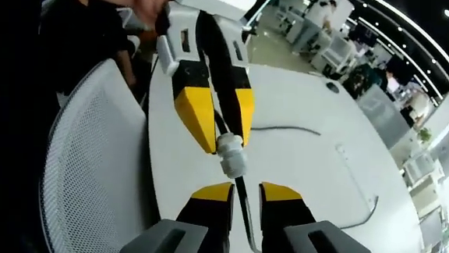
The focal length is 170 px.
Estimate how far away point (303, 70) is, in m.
3.079
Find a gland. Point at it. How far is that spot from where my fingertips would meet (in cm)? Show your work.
Where the fingertips would meet: at (245, 179), depth ~ 12.5 cm
Gland: at (232, 155), depth ~ 11.0 cm
Forward = object depth - fingertip depth = 11.0 - 12.5 = -1.5 cm
Right of the fingertips ~ -0.9 cm
Down from the fingertips ~ -2.6 cm
Distance = sqrt(forward**2 + right**2 + down**2) = sqrt((-1.5)**2 + (-0.9)**2 + (-2.6)**2) = 3.1 cm
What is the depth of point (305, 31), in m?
3.135
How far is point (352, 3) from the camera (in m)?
3.643
